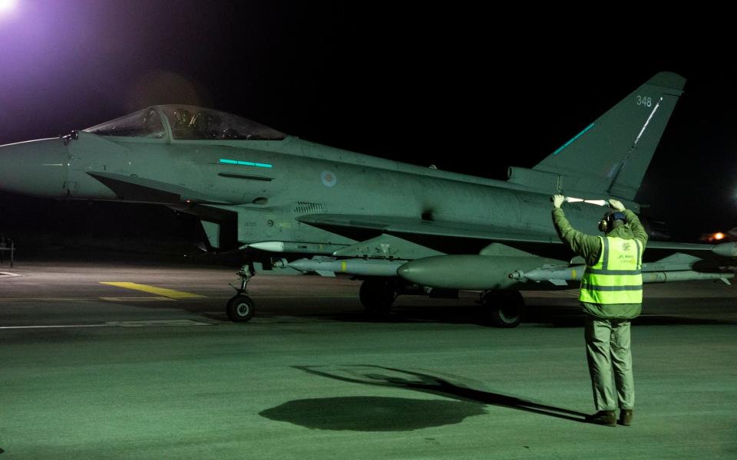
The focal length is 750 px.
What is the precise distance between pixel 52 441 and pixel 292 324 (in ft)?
24.0

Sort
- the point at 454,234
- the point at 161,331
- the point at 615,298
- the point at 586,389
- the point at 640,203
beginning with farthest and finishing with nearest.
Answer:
the point at 640,203 → the point at 454,234 → the point at 161,331 → the point at 586,389 → the point at 615,298

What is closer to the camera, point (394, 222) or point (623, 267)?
point (623, 267)

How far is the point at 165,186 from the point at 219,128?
4.78ft

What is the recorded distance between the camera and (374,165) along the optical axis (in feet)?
47.0

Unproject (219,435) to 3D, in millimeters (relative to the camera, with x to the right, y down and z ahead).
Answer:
(-1054, 1463, 5340)

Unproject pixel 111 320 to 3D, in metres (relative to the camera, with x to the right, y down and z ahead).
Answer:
(-4.22, 1.50, 12.38)

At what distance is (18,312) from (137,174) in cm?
379

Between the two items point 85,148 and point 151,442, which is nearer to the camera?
point 151,442

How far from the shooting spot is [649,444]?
5352mm

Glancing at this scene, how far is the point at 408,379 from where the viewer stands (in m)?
7.69

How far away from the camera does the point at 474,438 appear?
541 cm

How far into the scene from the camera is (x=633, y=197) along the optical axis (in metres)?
16.4

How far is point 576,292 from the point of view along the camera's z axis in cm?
2466

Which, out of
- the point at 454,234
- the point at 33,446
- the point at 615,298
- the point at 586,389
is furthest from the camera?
the point at 454,234

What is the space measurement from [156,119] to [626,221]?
8429 millimetres

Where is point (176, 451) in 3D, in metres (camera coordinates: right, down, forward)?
(-1.25, 1.45, 4.91)

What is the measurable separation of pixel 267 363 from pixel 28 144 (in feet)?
18.9

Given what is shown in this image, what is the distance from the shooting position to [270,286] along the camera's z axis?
2258 cm

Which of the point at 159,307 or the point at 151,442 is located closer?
the point at 151,442

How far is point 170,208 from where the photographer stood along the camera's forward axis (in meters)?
12.9

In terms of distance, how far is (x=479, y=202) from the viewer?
14.7 m

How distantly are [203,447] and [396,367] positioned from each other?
3.65 m
